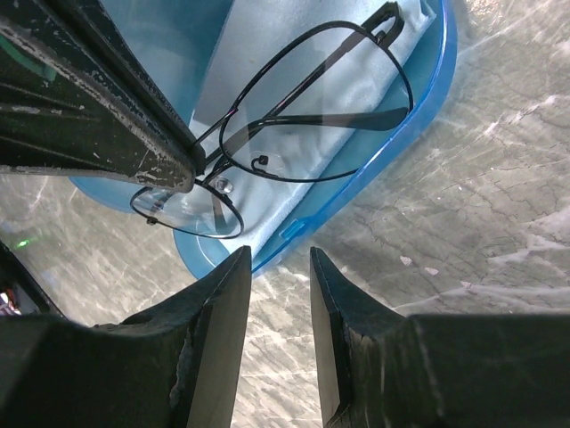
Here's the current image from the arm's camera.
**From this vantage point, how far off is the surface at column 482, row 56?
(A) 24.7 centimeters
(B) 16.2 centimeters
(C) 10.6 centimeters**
(C)

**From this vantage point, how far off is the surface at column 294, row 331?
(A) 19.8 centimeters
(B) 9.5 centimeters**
(A)

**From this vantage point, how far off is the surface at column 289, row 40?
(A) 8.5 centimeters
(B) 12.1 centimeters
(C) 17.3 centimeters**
(B)

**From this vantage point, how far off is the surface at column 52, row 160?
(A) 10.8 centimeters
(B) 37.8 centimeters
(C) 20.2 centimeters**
(A)

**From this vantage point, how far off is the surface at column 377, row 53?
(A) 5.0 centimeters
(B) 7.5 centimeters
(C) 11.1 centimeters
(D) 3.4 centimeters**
(C)

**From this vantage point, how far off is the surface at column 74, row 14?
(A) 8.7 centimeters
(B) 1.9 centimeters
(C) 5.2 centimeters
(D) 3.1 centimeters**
(A)

